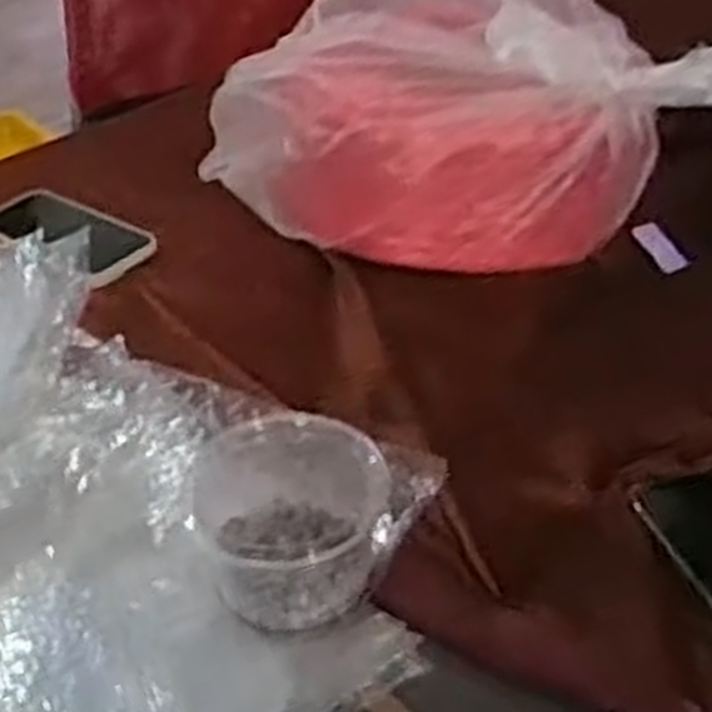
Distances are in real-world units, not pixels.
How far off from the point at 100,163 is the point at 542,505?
2.015 feet

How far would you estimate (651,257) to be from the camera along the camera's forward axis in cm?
102.0

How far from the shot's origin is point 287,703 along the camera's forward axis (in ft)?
1.923

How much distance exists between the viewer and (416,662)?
622mm

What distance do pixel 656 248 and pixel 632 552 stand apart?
39.5 cm

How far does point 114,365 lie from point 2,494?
0.141 metres

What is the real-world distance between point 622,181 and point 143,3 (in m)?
1.078

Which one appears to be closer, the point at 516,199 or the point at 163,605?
the point at 163,605

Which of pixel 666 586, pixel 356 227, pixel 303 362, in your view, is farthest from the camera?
pixel 356 227

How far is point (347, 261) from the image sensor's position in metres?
0.962

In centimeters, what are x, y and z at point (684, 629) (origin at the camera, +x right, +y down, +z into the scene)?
(18.0, 15.3, 64.6)

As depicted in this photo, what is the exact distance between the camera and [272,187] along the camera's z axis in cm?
99.9

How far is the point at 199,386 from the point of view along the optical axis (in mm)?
787

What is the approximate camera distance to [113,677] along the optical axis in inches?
23.77

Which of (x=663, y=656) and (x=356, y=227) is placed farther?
(x=356, y=227)

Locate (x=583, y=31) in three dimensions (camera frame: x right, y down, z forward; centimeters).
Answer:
(16.7, -24.1, 95.8)

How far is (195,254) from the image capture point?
3.254 ft

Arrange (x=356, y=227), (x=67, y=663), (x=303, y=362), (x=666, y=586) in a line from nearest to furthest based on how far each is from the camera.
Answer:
1. (x=67, y=663)
2. (x=666, y=586)
3. (x=303, y=362)
4. (x=356, y=227)

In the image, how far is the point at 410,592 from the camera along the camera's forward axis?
0.678 meters

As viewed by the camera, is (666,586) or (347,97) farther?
(347,97)

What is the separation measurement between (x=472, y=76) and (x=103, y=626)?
504 mm

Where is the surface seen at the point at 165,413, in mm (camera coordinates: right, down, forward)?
(-130, 38, 766)

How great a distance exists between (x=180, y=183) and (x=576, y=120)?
1.160 feet
